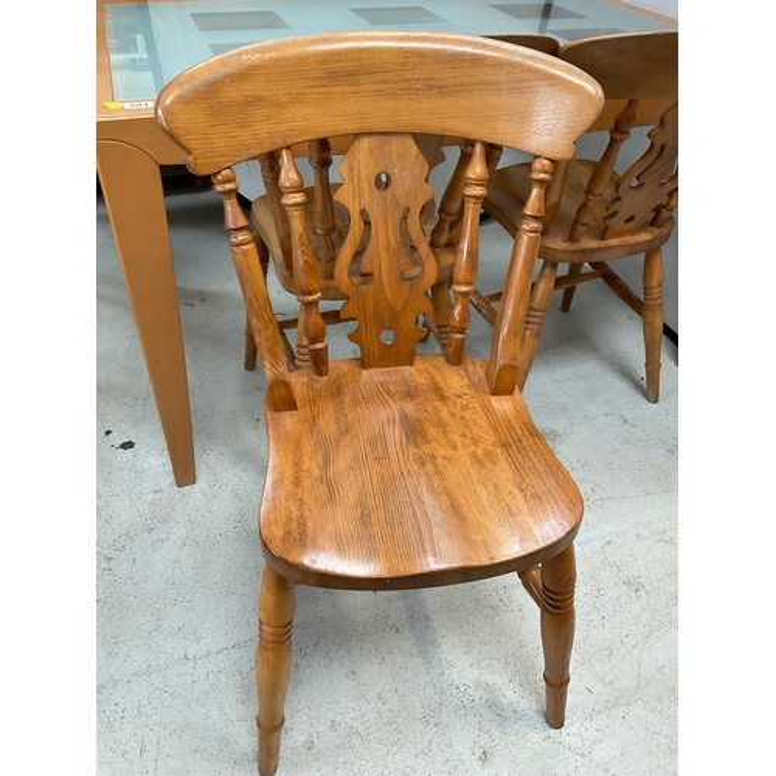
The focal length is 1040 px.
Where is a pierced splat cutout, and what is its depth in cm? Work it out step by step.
Position in the image: (387, 247)
Edges: (384, 135), (387, 365)
Size in the image = sqrt((387 - 384)**2 + (365 - 135)**2) = 230 px
Physical size ~ 30.5 cm
Distance = focal length * physical size / size in the image = 1040 * 30.5 / 230 = 137.9 cm
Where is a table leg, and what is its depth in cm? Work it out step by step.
Position in the image: (149, 289)
Edges: (121, 143), (187, 485)
Size in the image = sqrt((187 - 121)**2 + (485 - 143)**2) = 348 px
Physical size ~ 53.2 cm
Distance = focal length * physical size / size in the image = 1040 * 53.2 / 348 = 159.0 cm
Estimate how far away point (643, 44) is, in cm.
151.5
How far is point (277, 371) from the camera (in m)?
1.371
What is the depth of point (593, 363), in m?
2.283
